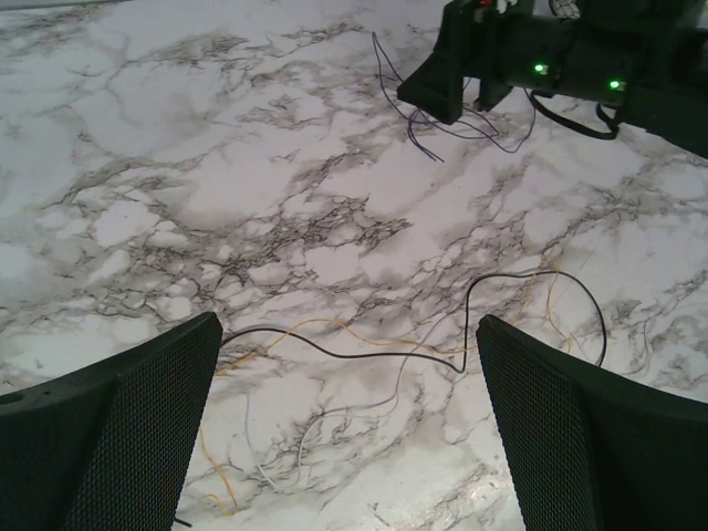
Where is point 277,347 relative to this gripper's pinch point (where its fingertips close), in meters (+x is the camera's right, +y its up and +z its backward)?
(-0.067, -0.060, -0.268)

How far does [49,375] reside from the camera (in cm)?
36.7

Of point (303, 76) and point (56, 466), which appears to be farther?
point (303, 76)

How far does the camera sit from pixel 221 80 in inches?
18.33

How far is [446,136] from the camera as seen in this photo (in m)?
0.518

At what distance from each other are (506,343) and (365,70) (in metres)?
0.466

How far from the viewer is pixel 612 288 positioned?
525 millimetres

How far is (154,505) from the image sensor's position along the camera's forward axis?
101mm

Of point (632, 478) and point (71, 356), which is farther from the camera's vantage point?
point (71, 356)

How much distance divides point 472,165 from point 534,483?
460 mm

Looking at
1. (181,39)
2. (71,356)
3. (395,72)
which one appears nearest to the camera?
(71,356)

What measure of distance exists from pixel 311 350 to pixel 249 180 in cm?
18.4

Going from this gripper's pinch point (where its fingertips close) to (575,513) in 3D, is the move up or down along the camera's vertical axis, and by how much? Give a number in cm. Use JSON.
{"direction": "down", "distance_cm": 3.1}

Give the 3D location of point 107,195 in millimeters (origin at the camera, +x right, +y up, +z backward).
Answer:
(-235, 69, -411)

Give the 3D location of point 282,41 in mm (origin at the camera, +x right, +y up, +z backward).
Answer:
(-82, 259, -494)

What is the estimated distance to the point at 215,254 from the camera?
423mm

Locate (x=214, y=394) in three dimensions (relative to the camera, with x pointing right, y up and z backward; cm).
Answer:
(-12.8, -11.7, -39.5)

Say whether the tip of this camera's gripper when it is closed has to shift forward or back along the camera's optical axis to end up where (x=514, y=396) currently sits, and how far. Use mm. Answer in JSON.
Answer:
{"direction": "back", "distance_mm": 34}

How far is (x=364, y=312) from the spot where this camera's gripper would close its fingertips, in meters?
0.298

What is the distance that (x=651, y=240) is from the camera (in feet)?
1.823

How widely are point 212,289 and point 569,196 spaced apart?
43.9 centimetres

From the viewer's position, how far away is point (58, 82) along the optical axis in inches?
16.67

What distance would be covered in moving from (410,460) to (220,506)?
0.180 m

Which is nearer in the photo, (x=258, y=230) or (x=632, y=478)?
(x=632, y=478)

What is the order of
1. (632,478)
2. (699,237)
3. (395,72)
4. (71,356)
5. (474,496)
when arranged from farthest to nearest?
(699,237) → (395,72) → (474,496) → (71,356) → (632,478)

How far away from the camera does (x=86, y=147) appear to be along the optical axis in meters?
0.416

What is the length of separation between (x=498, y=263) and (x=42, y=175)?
473 millimetres
